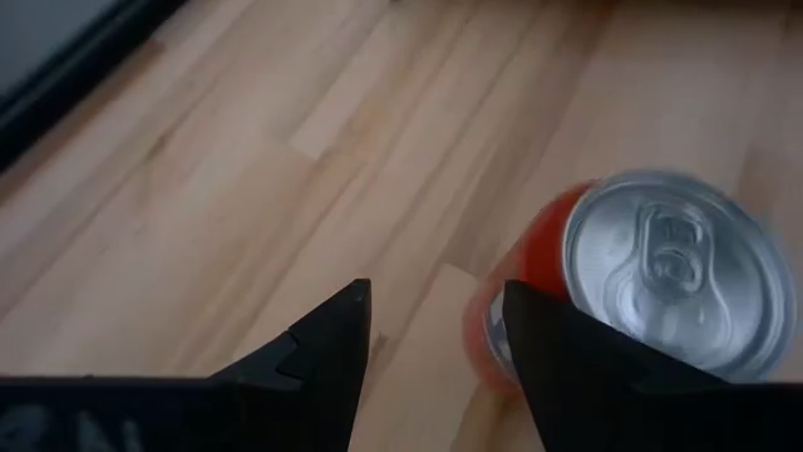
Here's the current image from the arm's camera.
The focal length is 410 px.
1. What's the depth to the red-orange can at (531, 264)? Use mm. No need to be exact. Use a full sentence.
From the viewpoint of this photo, the red-orange can at (531, 264) is 103 millimetres away.
2. can u tell if the red-orange can at (531, 264) is left or right of gripper
Use a full sentence.
Relative to my fingers, the red-orange can at (531, 264) is on my right.
3. In camera terms, does the TCP go up or down to point at the red-orange can at (531, 264)? Use a full sentence.
To point right at the red-orange can at (531, 264), the image-frame shift for the gripper is up.
